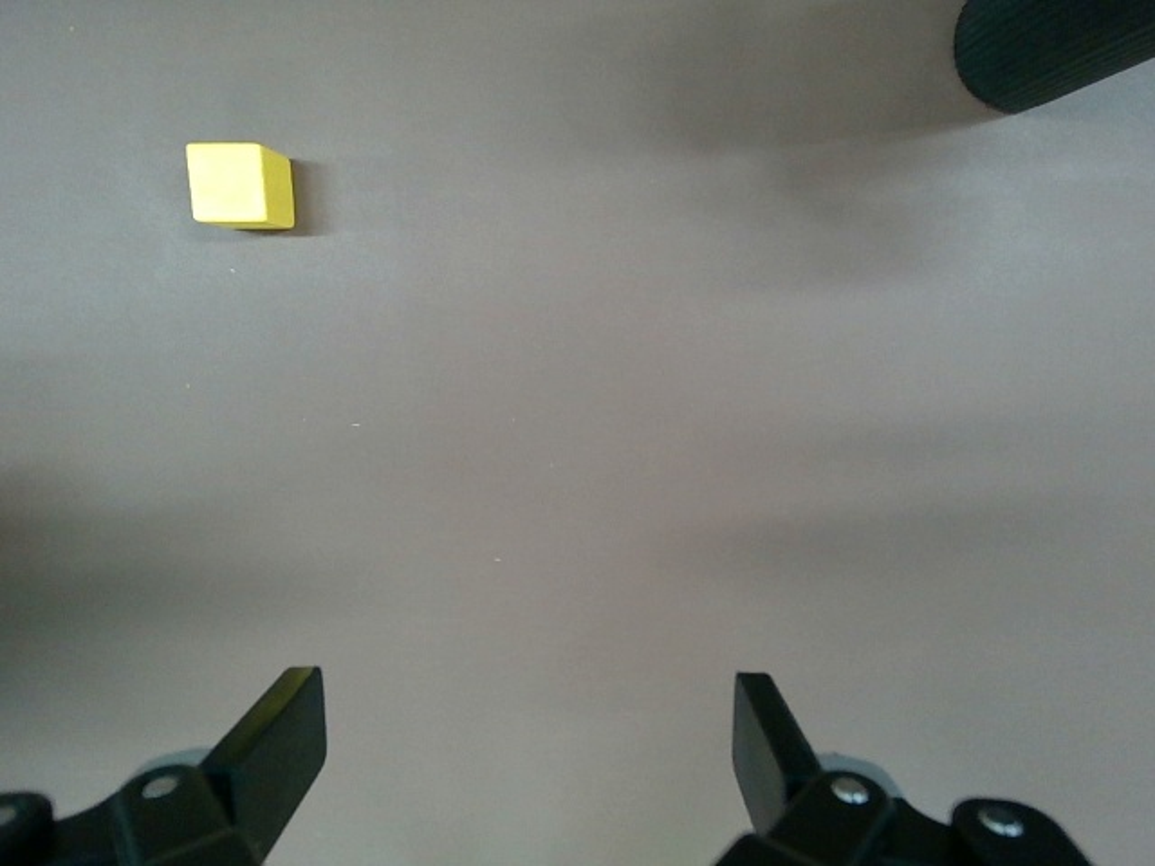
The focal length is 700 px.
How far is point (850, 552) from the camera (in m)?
0.56
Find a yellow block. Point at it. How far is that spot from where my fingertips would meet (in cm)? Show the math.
Where the fingertips would meet: pixel (536, 690), depth ≈ 16.4 cm
Yellow block: pixel (239, 179), depth ≈ 45.0 cm
Ahead = object depth - fingertip depth = 45.0 - 16.4 = 28.6 cm
Right of the fingertips ≈ -21.2 cm
Down from the fingertips ≈ -22.6 cm
Total distance = sqrt(ahead^2 + right^2 + down^2) = sqrt(28.6^2 + (-21.2)^2 + (-22.6)^2) = 42.2 cm
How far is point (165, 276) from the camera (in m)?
0.52
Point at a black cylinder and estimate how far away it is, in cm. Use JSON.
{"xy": [1024, 53], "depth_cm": 42.0}
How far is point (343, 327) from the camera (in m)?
0.52
